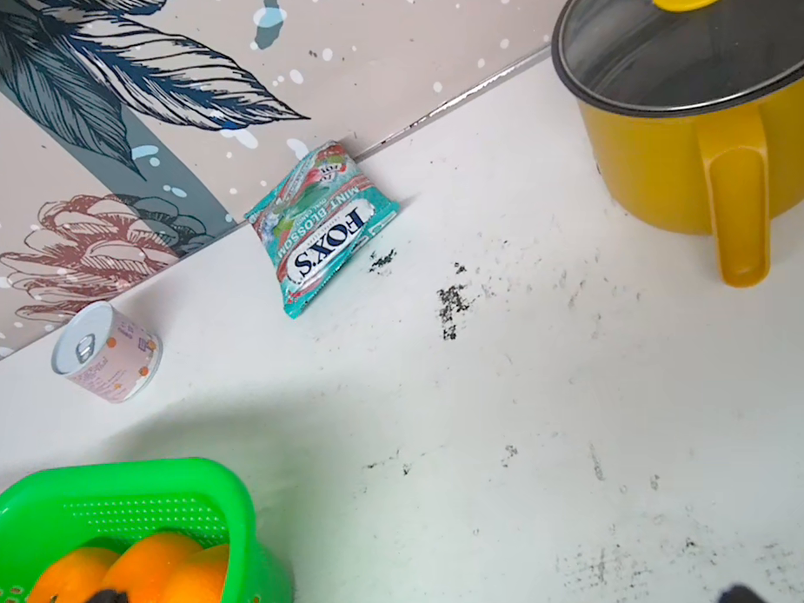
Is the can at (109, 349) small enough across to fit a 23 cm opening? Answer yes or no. Yes
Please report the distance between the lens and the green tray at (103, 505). 41.2 cm
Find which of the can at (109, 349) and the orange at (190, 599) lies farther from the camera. The can
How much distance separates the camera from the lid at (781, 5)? 30.5 cm
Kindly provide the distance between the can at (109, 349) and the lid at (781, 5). 56.8 cm
